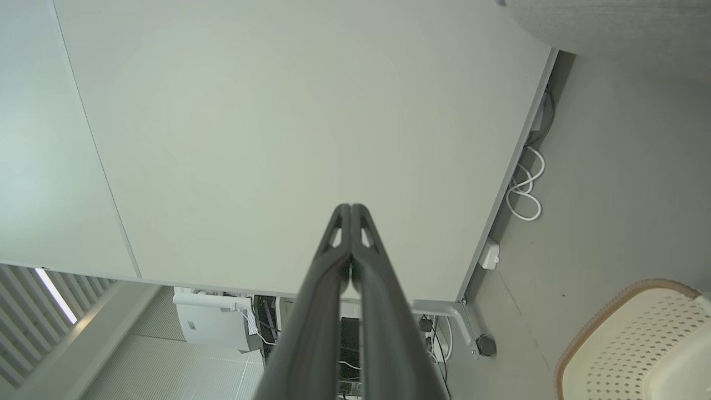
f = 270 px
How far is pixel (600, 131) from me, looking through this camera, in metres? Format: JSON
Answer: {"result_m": 0.54}
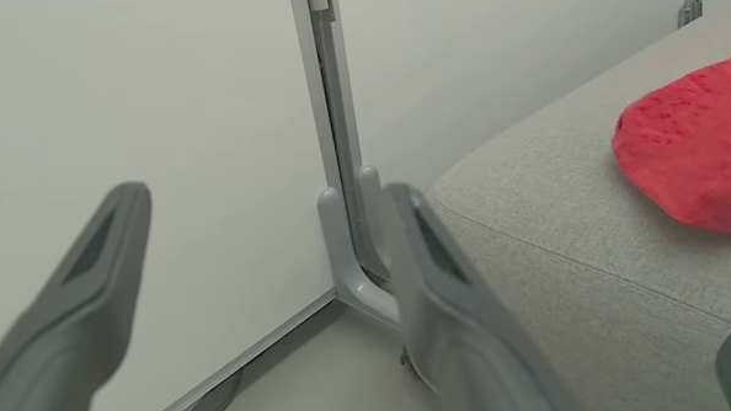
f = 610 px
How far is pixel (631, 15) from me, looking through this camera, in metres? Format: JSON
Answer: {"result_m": 1.31}
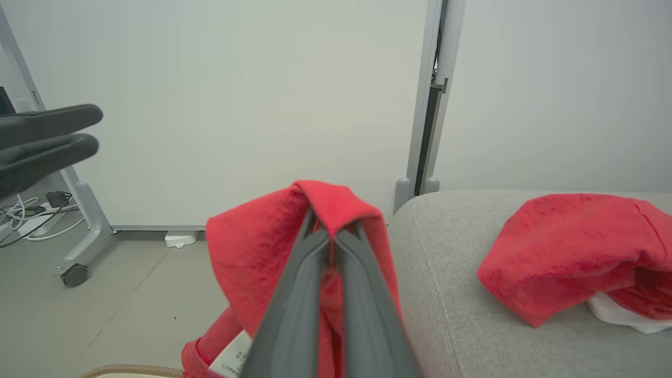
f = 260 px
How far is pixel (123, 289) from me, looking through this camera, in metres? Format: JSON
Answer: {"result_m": 0.69}
